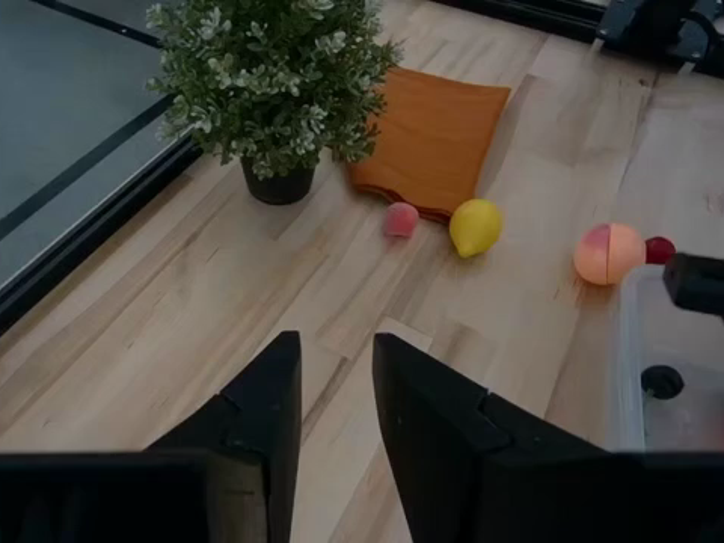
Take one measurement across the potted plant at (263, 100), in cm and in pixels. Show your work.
Actual span ≈ 15.4 cm
Opposite edges: (172, 100), (382, 100)
Apparent span = 382 − 172 = 210 px
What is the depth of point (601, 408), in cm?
35.6
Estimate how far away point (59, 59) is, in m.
2.26
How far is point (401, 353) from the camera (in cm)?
9.2
